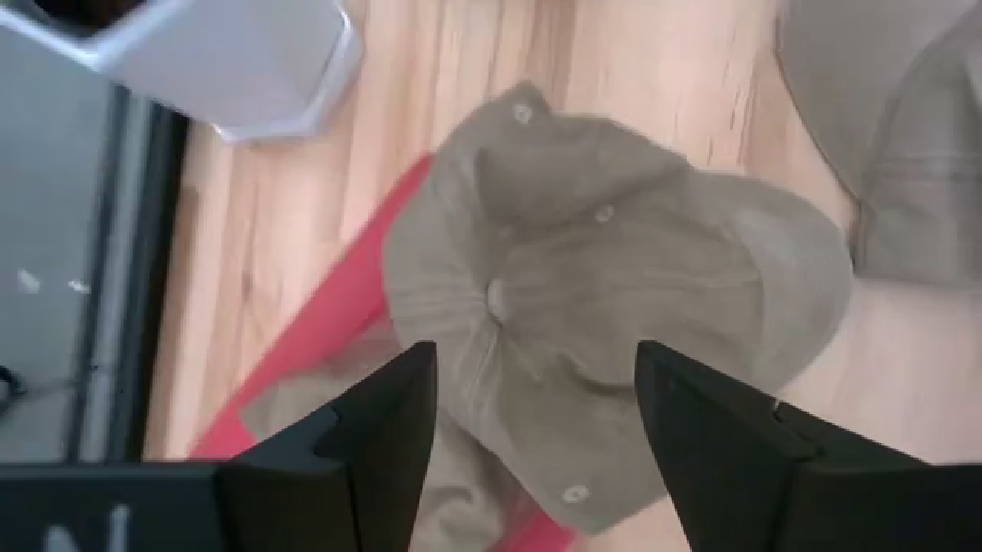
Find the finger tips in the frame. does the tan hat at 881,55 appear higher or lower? Higher
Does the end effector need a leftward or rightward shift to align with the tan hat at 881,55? Right
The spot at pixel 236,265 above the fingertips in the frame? Yes
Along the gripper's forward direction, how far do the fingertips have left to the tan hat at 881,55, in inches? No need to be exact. 9 in
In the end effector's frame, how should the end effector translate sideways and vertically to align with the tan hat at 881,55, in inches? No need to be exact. 8 in to the right, 3 in up
